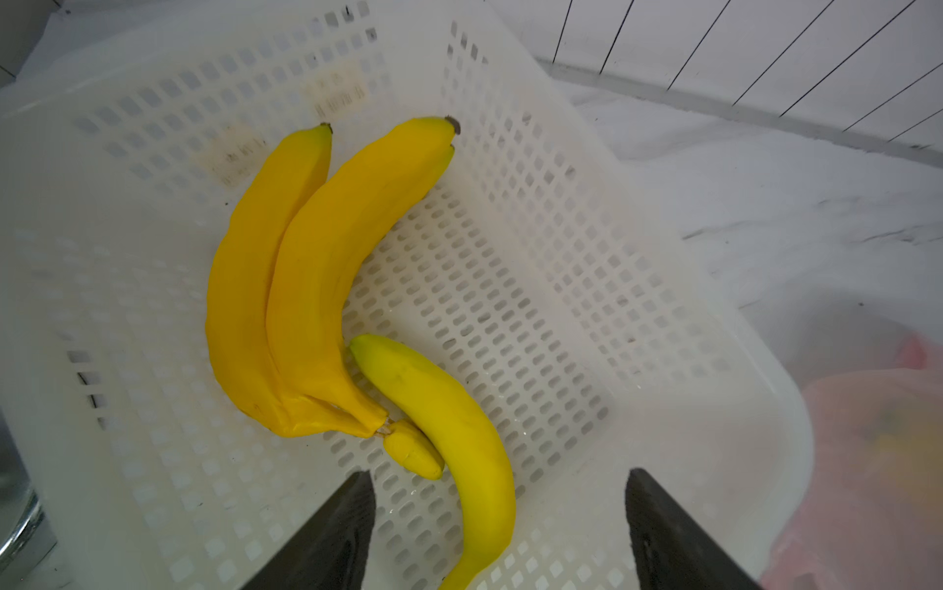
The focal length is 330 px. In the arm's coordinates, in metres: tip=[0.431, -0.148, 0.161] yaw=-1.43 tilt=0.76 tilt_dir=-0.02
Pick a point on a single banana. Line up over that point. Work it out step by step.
Single banana: at (449, 429)
Spot straight below the gripper: (460, 441)
Offset right in the image ≈ -0.006 m
Offset up in the image ≈ 0.006 m
Image right, in the arm's axes = (cos(yaw), sin(yaw)) = (cos(-1.43), sin(-1.43)) = (0.140, -0.990)
Image up, in the arm's axes = (-sin(yaw), cos(yaw)) = (0.990, 0.140)
Move = offset right · image right + offset up · image up = -0.006 · (0.140, -0.990) + 0.006 · (0.990, 0.140) = (0.005, 0.007) m
Goal = tip + move = (0.431, -0.148) + (0.005, 0.007) = (0.436, -0.141) m
Length of the move = √(0.005² + 0.007²) = 0.009 m
Lined up to begin with (within 0.02 m)? 0.009 < 0.02, so yes
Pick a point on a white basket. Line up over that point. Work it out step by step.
White basket: at (663, 286)
Spot straight below the gripper: (460, 441)
Offset right in the image ≈ 0.101 m
Offset up in the image ≈ 0.074 m
Image right, in the arm's axes = (cos(yaw), sin(yaw)) = (cos(-1.43), sin(-1.43)) = (0.140, -0.990)
Image up, in the arm's axes = (-sin(yaw), cos(yaw)) = (0.990, 0.140)
Move = offset right · image right + offset up · image up = 0.101 · (0.140, -0.990) + 0.074 · (0.990, 0.140) = (0.087, -0.090) m
Goal = tip + move = (0.431, -0.148) + (0.087, -0.090) = (0.518, -0.238) m
Length of the move = √(0.087² + (-0.090)²) = 0.125 m
Lined up to begin with (within 0.02 m)? 0.125 ≥ 0.02, so no
